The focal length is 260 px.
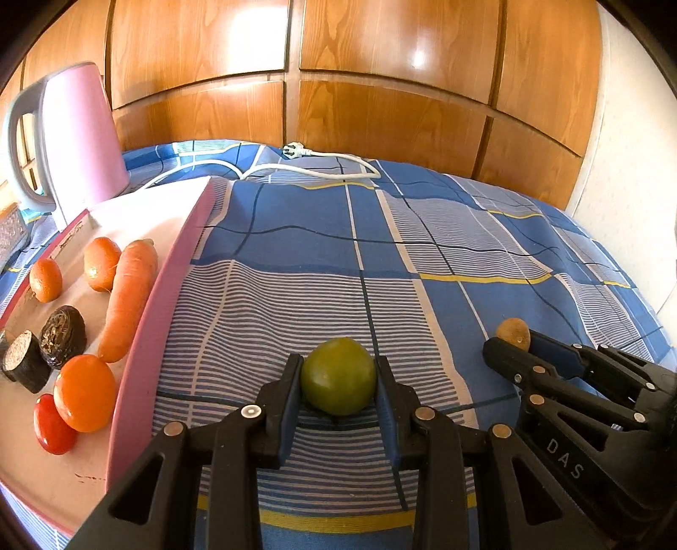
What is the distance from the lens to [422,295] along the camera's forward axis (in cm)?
17.1

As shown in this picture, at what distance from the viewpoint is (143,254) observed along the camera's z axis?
0.439 ft

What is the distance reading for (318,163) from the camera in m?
0.335

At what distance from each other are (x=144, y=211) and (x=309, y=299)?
0.726ft

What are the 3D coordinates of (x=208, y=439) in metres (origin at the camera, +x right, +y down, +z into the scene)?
(-0.041, 0.046, 0.067)

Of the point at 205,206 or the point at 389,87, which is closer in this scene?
the point at 205,206

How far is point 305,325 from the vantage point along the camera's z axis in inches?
5.62

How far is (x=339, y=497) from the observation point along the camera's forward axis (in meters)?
0.077

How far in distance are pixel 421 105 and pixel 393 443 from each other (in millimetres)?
492

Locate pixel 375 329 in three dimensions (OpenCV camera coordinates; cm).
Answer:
(2.3, 2.0, 14.5)

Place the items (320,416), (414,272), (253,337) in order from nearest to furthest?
(320,416), (253,337), (414,272)

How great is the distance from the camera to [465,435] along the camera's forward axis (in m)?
0.068

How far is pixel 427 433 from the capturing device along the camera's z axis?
0.067m

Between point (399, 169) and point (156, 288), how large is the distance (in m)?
0.377

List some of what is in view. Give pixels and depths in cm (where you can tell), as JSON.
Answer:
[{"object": "carrot", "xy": [126, 296], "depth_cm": 11.1}, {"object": "white wall", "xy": [626, 140]}, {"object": "brown fruit", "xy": [513, 332], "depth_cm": 12.8}, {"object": "round green fruit", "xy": [338, 380], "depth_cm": 9.6}, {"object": "pink tray", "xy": [169, 288], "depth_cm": 12.7}, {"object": "wooden wall panels", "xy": [381, 105], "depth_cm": 35.4}]

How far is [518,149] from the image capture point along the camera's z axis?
39.5cm

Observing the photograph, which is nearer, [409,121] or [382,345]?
[382,345]

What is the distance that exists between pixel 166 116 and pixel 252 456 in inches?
20.71
